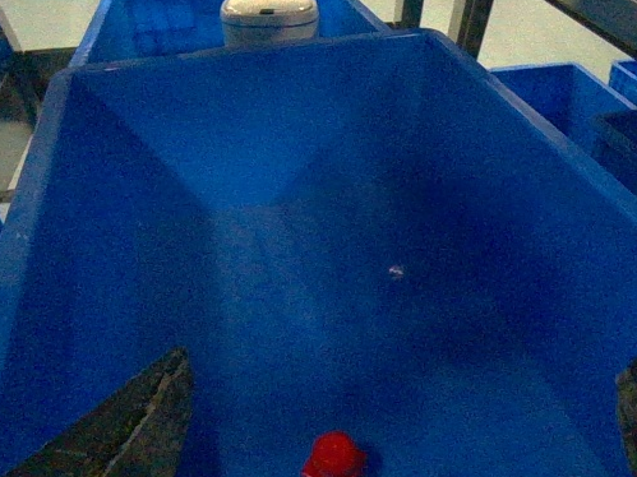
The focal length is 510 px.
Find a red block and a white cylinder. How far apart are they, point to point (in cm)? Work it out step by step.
Red block: pixel (332, 475), depth ≈ 29.8 cm
White cylinder: pixel (271, 18), depth ≈ 67.7 cm
Offset in the image plane ≈ 45.6 cm
Depth offset = 67.7 − 29.8 = 37.9 cm
Total distance = √(offset in the image plane² + depth offset²) = √(45.6² + 37.9²) = 59.3 cm
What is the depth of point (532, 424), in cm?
37.3
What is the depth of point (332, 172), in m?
0.57
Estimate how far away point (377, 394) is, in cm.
39.3
